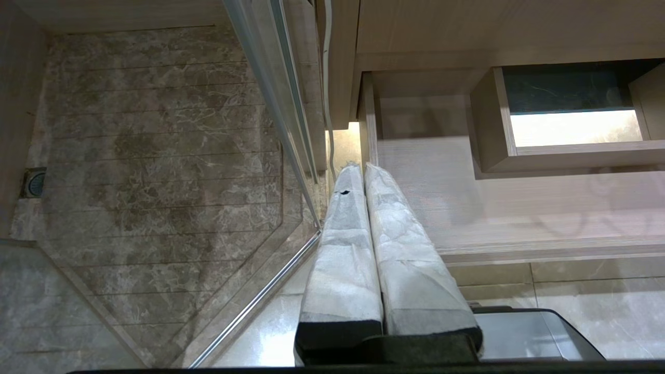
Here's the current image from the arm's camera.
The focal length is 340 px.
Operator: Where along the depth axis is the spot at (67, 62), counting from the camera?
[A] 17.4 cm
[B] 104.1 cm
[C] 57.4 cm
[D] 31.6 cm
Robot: [B]
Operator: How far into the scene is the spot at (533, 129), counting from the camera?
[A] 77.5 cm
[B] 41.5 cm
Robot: [A]
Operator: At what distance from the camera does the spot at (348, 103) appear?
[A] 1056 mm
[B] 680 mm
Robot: [B]
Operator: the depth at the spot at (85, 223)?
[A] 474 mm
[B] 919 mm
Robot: [B]
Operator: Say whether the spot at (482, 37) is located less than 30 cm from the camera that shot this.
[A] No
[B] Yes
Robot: [A]
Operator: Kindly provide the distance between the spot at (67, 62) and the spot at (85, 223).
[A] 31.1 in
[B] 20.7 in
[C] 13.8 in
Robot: [B]
